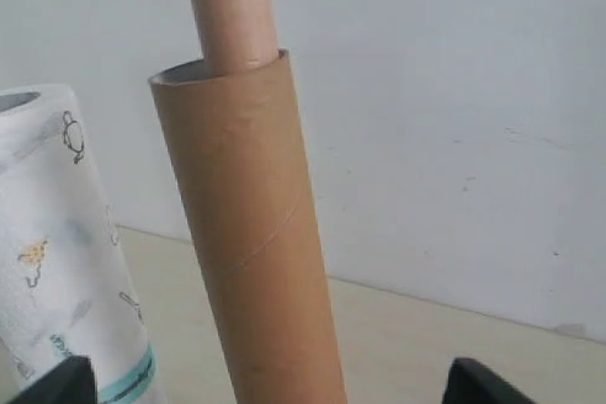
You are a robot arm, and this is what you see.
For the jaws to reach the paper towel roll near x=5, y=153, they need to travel 12.8 cm left, 0.7 cm up and 19.2 cm forward.
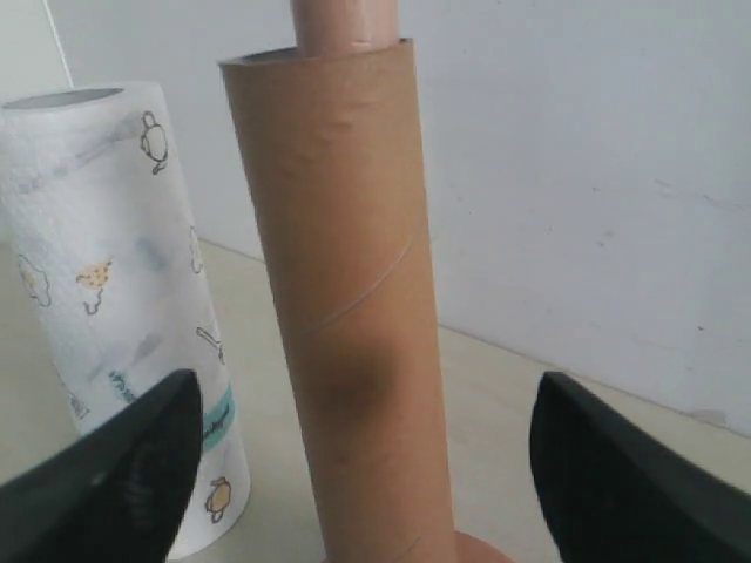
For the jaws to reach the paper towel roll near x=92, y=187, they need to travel 11.6 cm left, 1.4 cm up and 13.9 cm forward.
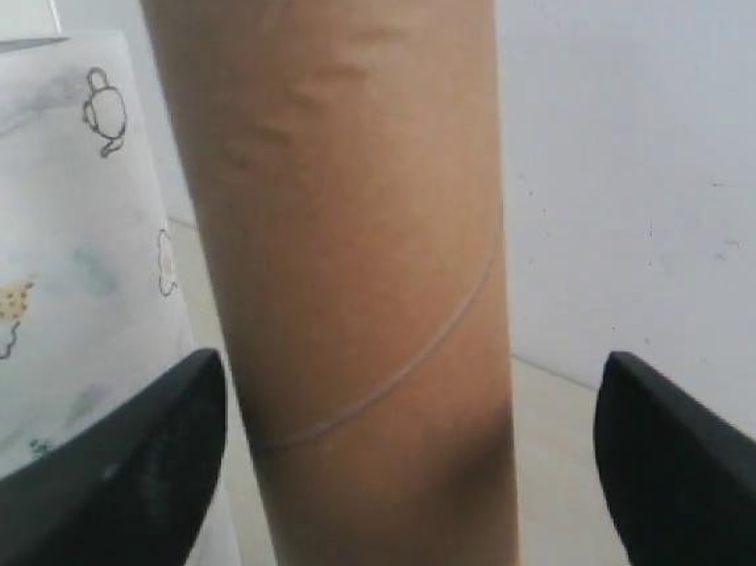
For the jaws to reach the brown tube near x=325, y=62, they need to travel 1.0 cm left, 6.3 cm up and 2.6 cm back.
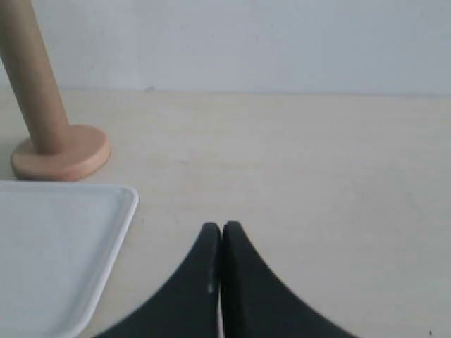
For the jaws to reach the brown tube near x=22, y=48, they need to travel 22.2 cm left, 4.6 cm up and 31.2 cm forward.
